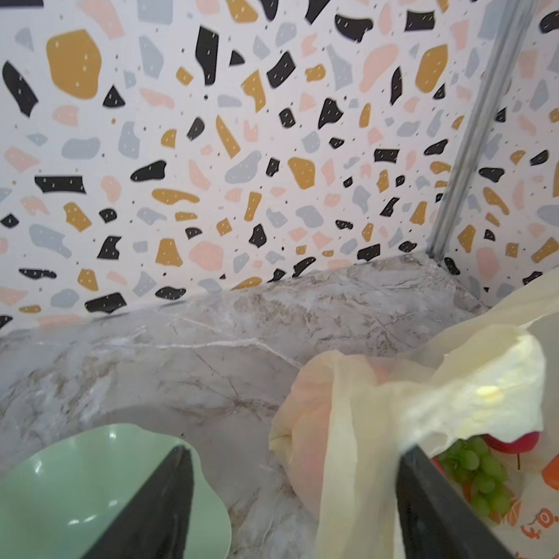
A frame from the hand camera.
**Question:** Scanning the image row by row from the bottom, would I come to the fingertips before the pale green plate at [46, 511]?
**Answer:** No

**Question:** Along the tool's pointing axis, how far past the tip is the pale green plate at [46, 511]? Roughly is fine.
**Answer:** About 12 cm

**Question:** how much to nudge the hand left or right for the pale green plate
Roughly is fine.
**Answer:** Left by 22 cm

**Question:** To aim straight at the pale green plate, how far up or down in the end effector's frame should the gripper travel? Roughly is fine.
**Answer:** Down by 24 cm

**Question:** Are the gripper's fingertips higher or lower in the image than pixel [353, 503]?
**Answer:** Higher

